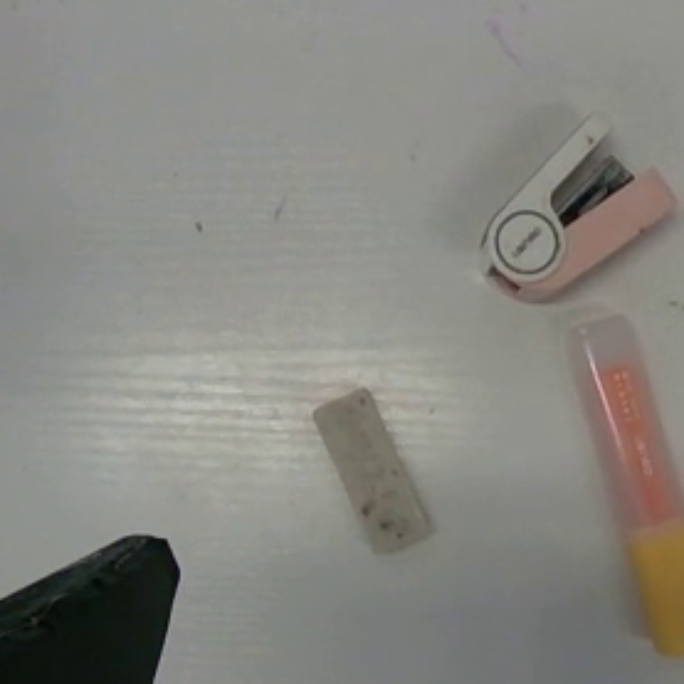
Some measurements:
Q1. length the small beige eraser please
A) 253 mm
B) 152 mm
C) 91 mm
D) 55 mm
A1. D) 55 mm

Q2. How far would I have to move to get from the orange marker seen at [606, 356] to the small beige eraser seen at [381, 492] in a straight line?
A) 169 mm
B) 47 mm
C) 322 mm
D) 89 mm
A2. D) 89 mm

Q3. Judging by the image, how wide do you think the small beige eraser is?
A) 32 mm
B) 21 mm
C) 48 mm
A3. B) 21 mm

